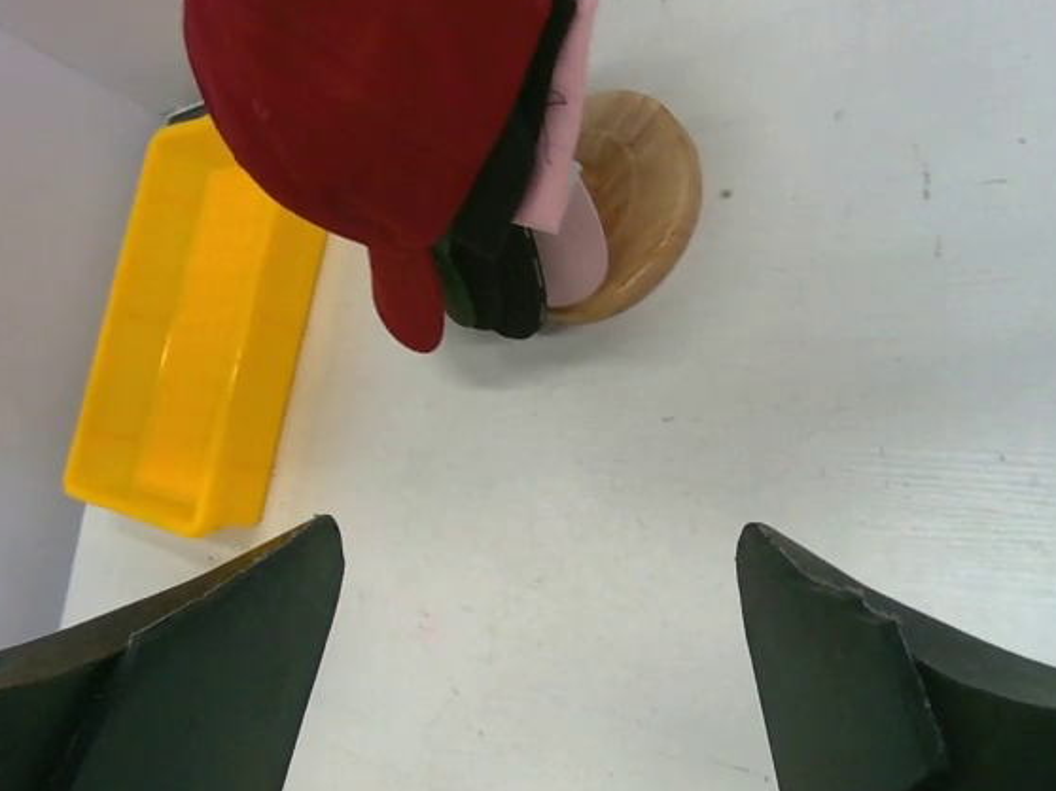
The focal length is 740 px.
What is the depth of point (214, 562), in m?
0.660
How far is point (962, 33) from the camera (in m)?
0.389
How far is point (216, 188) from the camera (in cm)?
76.6
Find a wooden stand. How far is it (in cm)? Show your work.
Position in the image: (636, 154)
Edge pixels: (616, 312), (651, 100)
Apparent size = sqrt((651 - 616)^2 + (312 - 100)^2) = 215 px
Actual size ≈ 13.7 cm
Distance from the camera = focal length * actual size / apparent size = 740 * 13.7 / 215 = 47.2 cm
